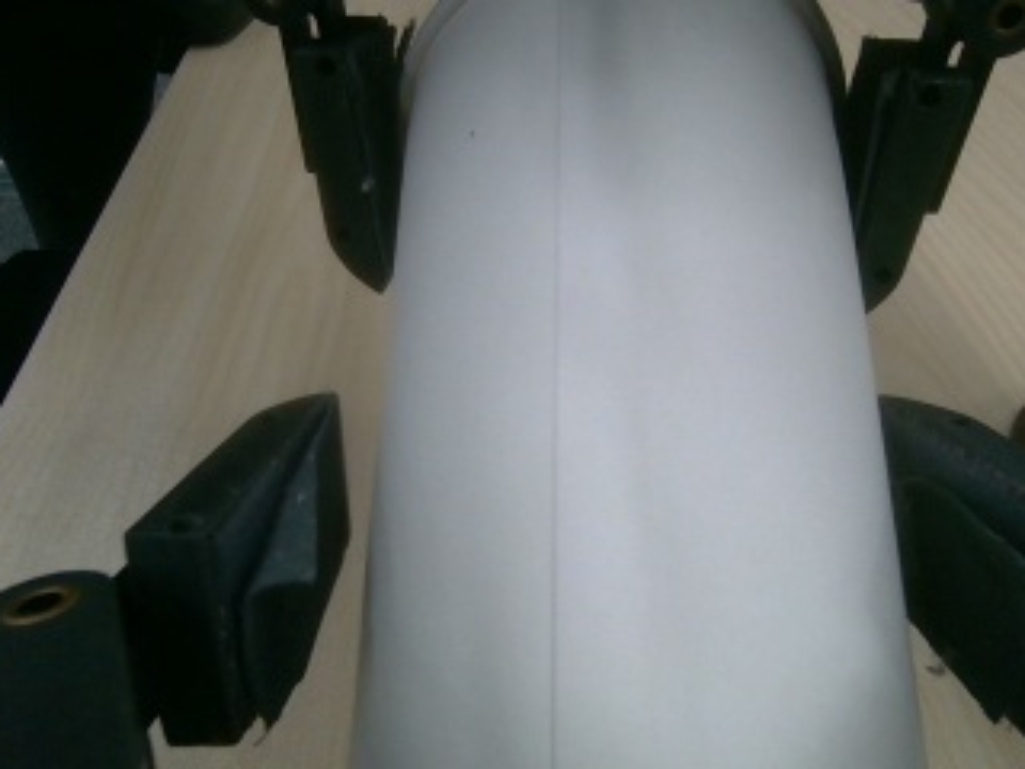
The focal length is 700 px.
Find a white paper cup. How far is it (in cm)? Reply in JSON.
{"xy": [629, 398], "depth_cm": 6.1}
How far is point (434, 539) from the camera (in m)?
0.06
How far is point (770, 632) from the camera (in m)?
0.06
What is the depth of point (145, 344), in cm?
18.8
